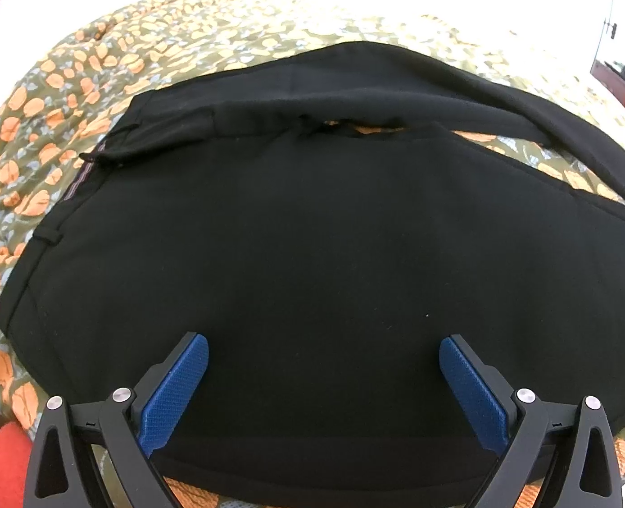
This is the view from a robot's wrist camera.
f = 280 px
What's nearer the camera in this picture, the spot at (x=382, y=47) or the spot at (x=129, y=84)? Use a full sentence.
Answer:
When the spot at (x=382, y=47) and the spot at (x=129, y=84) are compared by distance to the camera, the closer is the spot at (x=382, y=47).
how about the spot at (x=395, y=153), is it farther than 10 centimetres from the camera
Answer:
yes
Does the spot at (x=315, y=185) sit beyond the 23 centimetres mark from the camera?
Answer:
no
